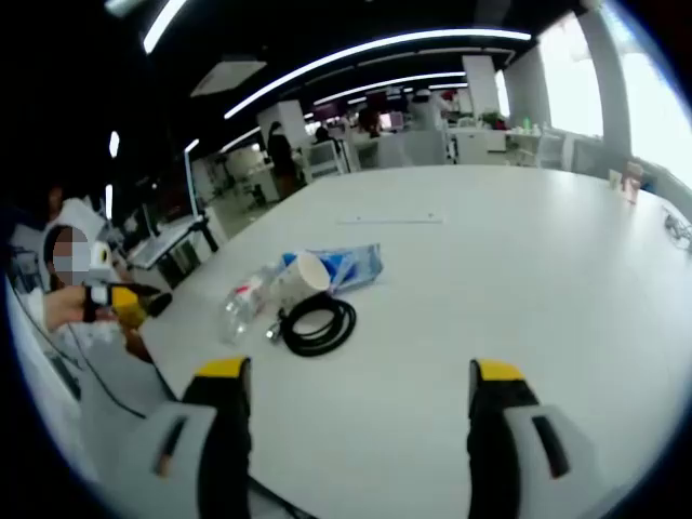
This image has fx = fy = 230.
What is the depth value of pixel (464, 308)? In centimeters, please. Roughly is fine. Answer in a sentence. The distance between the lens and pixel (464, 308) is 29 centimeters.
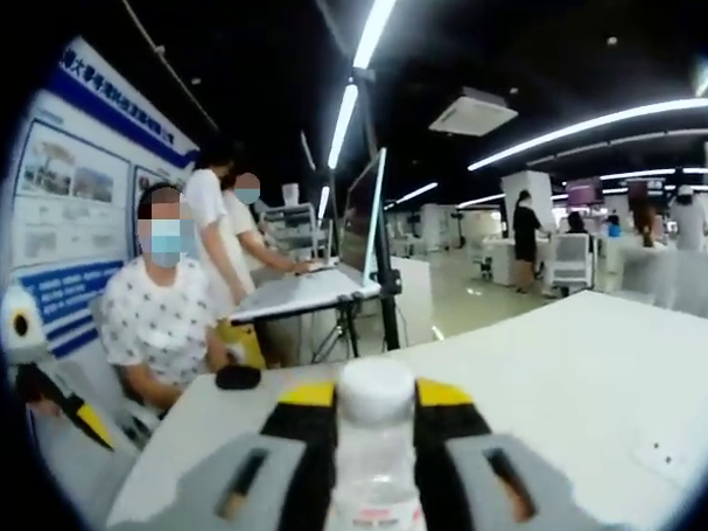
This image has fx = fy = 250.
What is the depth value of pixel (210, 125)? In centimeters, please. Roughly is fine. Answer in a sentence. The distance between the lens and pixel (210, 125) is 246 centimeters.
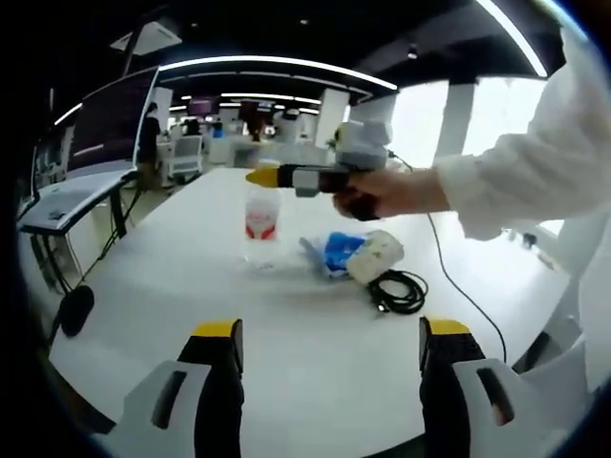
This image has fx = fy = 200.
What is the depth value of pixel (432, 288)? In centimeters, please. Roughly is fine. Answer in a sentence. The distance between the lens and pixel (432, 288) is 36 centimeters.
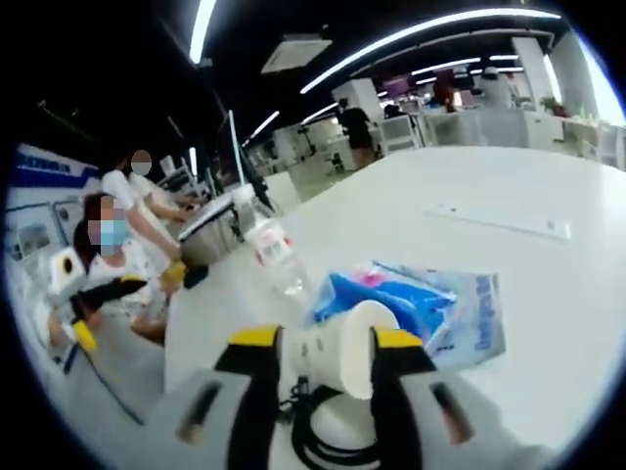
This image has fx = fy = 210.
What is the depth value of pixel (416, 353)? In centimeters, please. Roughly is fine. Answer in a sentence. The distance between the lens and pixel (416, 353) is 8 centimeters.
